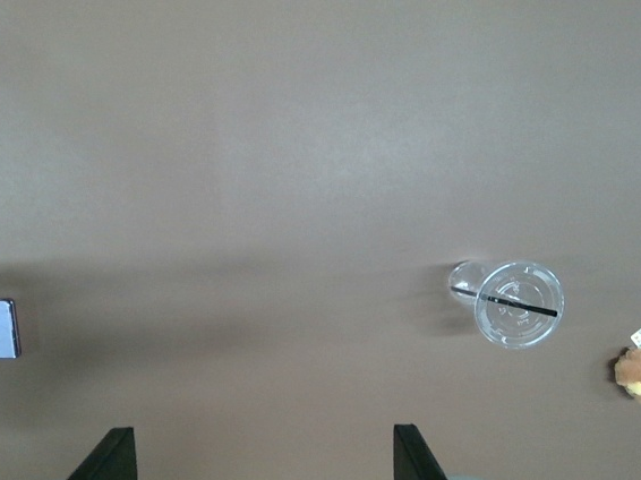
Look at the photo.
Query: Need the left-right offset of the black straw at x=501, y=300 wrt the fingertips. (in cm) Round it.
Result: 25 right
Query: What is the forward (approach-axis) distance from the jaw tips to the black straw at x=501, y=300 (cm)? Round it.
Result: 33
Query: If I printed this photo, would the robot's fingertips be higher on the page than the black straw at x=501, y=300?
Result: no
